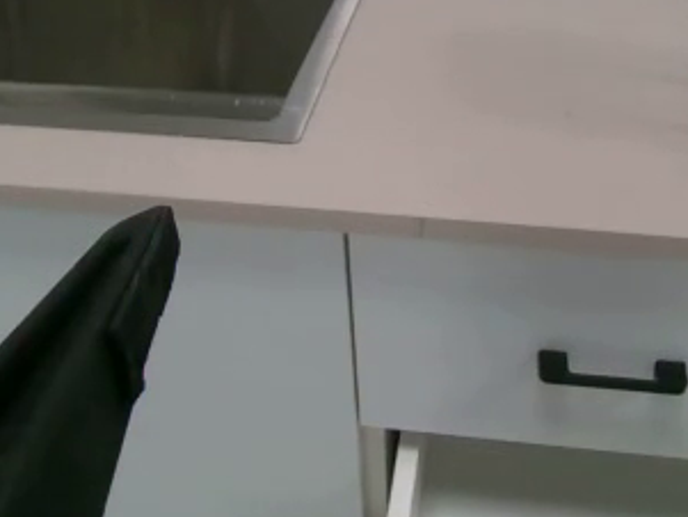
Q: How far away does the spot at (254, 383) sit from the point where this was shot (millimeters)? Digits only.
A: 589
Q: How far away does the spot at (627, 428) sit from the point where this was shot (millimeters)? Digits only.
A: 553
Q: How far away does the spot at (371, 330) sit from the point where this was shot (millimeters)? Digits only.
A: 529
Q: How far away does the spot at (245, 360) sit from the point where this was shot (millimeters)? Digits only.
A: 572
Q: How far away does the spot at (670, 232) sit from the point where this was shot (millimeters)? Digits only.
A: 418
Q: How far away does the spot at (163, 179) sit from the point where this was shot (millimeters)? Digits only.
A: 480
